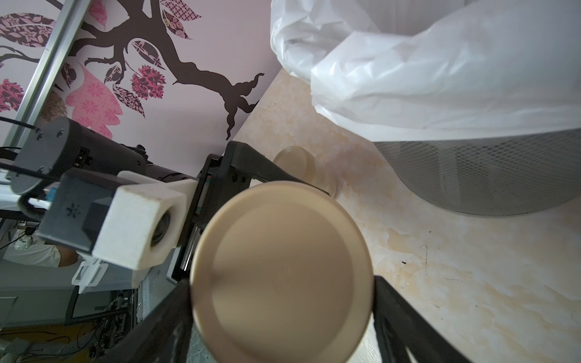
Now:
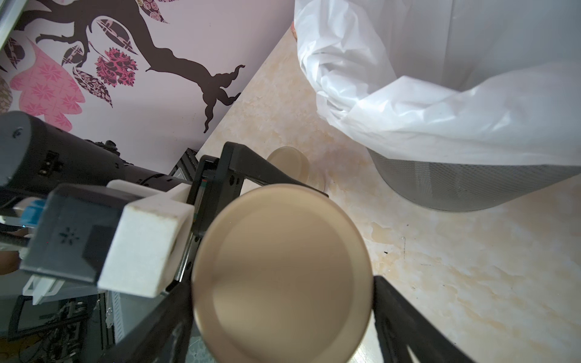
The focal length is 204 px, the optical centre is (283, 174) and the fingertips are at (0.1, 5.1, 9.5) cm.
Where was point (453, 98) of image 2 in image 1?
[404, 43]
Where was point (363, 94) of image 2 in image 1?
[318, 61]
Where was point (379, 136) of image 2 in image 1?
[347, 111]
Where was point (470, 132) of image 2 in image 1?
[426, 81]
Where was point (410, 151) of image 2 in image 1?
[386, 127]
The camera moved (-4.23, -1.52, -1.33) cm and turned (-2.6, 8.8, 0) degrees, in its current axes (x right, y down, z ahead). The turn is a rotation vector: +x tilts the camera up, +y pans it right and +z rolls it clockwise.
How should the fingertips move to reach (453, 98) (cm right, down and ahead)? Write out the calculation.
In image 1: (404, 43)
Lens distortion: small
Corrected for the turn = (404, 43) rotated by (2.6, -8.8, 0) degrees = (368, 40)
Shift in x = 368 - 453 = -85 px
Pixels from centre = 368 - 283 = 85 px
Depth = (focal length × move right - pixels from centre × move ahead) / shift = (204 × (-4.23) - 85 × (-1.33)) / (-85) = (-862.92 - (-113.05)) / (-85) = -749.87 / (-85) = 8.8 cm
Right of the camera ≈ 7.4 cm
Down from the camera ≈ -3.1 cm
From the fingertips = (right, down, depth) - fingertips = (7.4, -3.1, 8.8) - (0.1, 5.1, 9.5) = (7.3, -8.2, -0.7) cm
Between the fingers? no
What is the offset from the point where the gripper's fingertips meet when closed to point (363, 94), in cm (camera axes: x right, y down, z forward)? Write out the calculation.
In image 1: (318, 61)
Lens distortion: small
Corrected for the turn = (318, 61) rotated by (2.6, -8.8, 0) degrees = (287, 50)
Shift in x = 287 - 363 = -76 px
Pixels from centre = 287 - 283 = 4 px
Depth = (focal length × move right - pixels from centre × move ahead) / shift = (204 × (-4.23) - 4 × (-1.33)) / (-76) = (-862.92 - (-5.32)) / (-76) = -857.6 / (-76) = 11.3 cm
Right of the camera ≈ 4.5 cm
Down from the camera ≈ -4.2 cm
From the fingertips = (right, down, depth) - fingertips = (4.5, -4.2, 11.3) - (0.1, 5.1, 9.5) = (4.4, -9.3, 1.8) cm
Between the fingers? no
